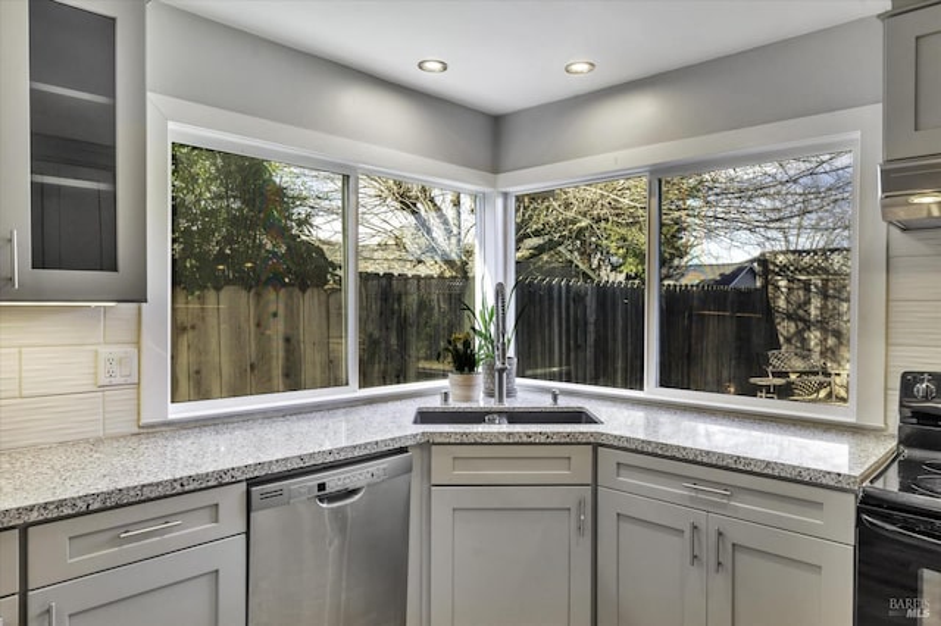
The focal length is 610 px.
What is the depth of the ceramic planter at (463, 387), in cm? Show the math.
Edges: (448, 387), (482, 387)
Real span ≈ 15.7 cm
Apparent span = 482 - 448 = 34 px
Distance = focal length * real span / apparent span = 610 * 15.7 / 34 = 281.7 cm
